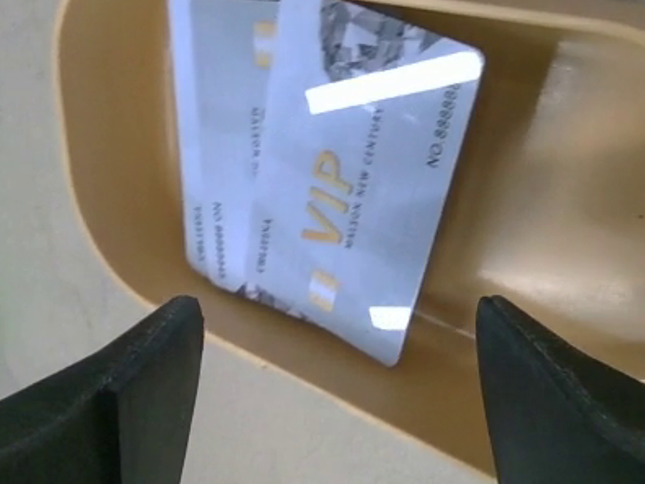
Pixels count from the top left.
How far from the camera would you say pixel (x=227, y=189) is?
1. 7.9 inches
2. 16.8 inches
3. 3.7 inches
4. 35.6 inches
1. 7.9 inches
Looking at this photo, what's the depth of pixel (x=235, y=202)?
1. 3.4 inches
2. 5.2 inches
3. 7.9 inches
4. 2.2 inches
3. 7.9 inches
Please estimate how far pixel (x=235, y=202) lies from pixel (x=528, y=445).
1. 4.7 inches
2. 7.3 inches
1. 4.7 inches
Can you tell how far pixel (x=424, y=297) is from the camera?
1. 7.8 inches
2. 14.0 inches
1. 7.8 inches
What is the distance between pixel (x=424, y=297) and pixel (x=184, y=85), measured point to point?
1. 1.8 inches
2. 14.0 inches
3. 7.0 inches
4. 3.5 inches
4. 3.5 inches
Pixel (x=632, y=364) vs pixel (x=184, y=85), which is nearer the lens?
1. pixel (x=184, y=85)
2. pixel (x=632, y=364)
2. pixel (x=632, y=364)
